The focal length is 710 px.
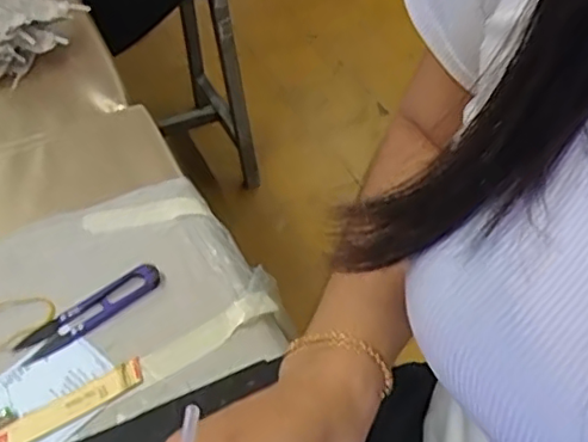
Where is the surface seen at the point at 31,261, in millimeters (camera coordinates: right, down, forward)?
(-183, 28, 485)

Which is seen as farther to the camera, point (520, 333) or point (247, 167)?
point (247, 167)

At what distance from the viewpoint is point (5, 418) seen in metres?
0.40

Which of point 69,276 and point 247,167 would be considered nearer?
point 69,276

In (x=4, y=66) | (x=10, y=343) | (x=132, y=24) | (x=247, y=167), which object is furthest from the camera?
(x=247, y=167)

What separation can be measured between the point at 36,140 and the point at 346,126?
4.306ft

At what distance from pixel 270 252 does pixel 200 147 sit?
28.5cm

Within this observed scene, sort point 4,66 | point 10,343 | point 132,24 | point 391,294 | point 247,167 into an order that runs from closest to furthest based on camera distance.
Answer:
1. point 391,294
2. point 10,343
3. point 4,66
4. point 132,24
5. point 247,167

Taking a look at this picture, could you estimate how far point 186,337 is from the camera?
444 millimetres

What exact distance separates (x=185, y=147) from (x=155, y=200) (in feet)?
3.40

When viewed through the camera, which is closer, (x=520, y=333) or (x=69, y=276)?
(x=520, y=333)

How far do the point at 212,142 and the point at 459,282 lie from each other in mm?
1393

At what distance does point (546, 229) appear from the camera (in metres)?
0.23

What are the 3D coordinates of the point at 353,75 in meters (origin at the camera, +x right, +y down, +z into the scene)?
(0.162, -0.395, 1.941)

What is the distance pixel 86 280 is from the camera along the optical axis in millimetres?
468

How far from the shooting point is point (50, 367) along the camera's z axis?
426 millimetres

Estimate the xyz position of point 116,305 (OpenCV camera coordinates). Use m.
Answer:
(-0.116, 0.055, 0.456)

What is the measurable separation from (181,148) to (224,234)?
1053 mm

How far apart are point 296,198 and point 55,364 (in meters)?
1.23

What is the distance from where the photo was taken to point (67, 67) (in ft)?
2.21

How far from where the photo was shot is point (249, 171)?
5.258ft

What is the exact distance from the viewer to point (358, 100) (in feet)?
6.14

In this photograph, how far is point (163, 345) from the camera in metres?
0.44
